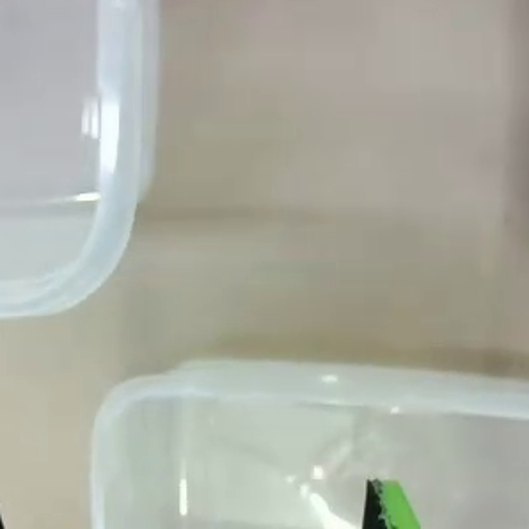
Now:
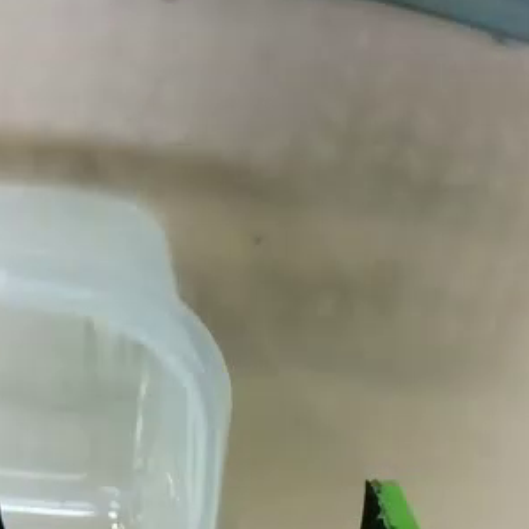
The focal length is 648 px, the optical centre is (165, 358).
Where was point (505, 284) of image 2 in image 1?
out of view
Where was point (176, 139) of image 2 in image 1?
out of view
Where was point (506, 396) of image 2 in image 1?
out of view
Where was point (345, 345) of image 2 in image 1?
out of view
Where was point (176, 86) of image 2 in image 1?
out of view
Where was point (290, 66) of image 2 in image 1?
out of view
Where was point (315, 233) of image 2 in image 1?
out of view
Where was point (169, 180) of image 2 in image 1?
out of view
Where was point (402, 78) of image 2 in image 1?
out of view
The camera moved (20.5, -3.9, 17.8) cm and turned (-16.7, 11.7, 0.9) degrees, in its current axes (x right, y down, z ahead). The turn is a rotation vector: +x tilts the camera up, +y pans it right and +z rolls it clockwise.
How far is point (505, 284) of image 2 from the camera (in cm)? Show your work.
Same point in image 1: out of view, so can't triangulate
Estimated depth ~ 22.6 cm
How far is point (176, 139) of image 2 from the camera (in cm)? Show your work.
Same point in image 1: out of view, so can't triangulate
Estimated depth ~ 20.6 cm
